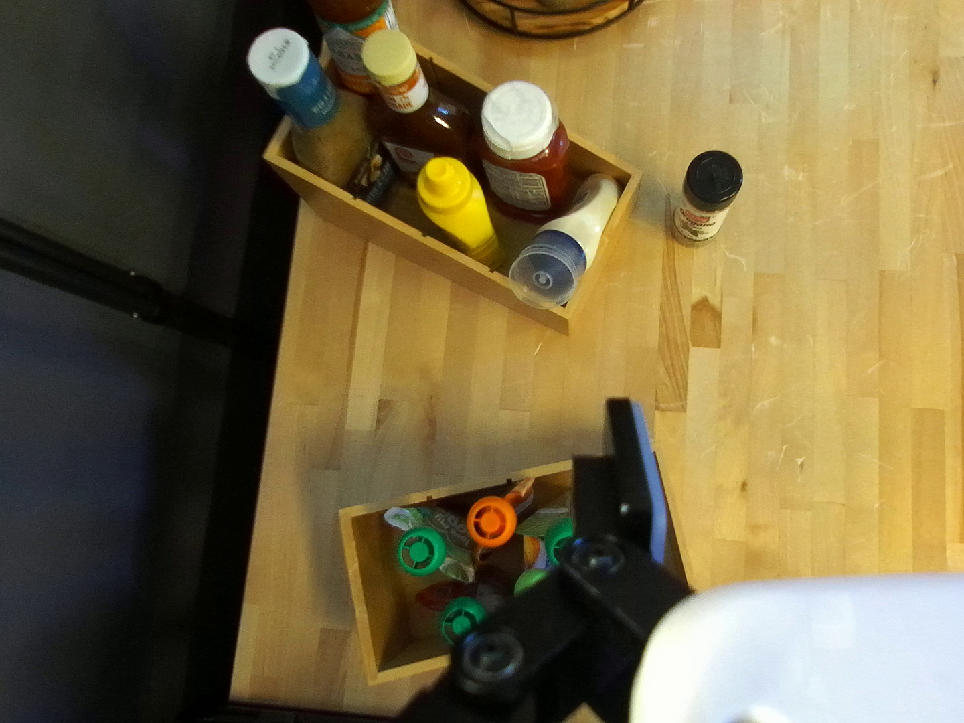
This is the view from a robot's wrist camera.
Looking at the orange cap at (493, 518) and the black-capped spice jar at (711, 181), what sits nearer the lens is the orange cap.
